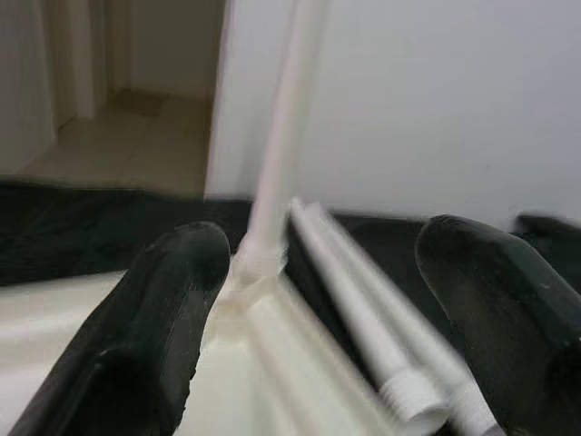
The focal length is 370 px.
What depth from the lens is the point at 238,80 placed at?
435 millimetres

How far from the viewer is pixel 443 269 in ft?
0.29

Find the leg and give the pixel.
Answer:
(279, 153)

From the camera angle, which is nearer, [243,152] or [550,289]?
[550,289]

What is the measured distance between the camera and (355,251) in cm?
46.5

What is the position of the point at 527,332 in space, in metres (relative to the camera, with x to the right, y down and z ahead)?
(0.039, 0.019, 0.062)

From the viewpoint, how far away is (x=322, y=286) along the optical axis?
0.37 m

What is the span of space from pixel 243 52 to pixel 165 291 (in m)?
0.41

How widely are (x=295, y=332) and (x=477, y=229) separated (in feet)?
0.71

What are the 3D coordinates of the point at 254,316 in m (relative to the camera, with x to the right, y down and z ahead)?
(-0.033, 0.079, 0.292)

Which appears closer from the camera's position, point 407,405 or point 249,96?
point 407,405

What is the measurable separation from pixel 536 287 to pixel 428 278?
3.3cm

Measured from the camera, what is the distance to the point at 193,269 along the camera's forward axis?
7.4 centimetres

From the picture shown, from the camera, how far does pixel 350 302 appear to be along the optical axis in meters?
0.33

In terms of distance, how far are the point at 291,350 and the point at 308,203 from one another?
274 mm

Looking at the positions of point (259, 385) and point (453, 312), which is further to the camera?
point (259, 385)

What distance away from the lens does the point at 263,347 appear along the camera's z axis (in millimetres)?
272

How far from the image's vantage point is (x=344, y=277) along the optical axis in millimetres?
374
